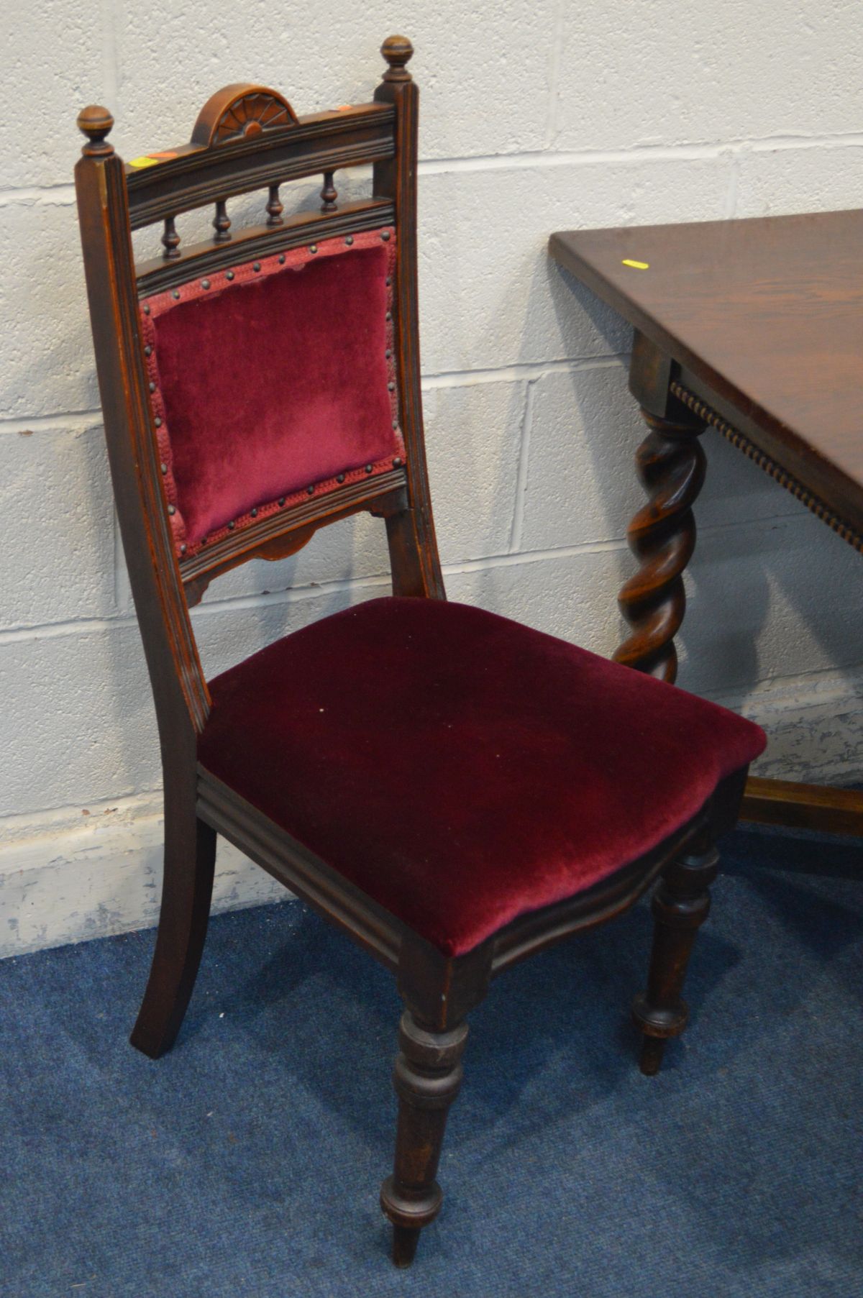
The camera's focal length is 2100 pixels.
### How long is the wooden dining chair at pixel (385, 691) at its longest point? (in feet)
Approx. 3.5 feet

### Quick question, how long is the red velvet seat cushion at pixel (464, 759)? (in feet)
Approx. 1.7 feet

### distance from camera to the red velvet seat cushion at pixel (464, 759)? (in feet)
Approx. 6.5 feet

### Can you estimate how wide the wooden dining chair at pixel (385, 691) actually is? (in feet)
Approx. 1.8 feet

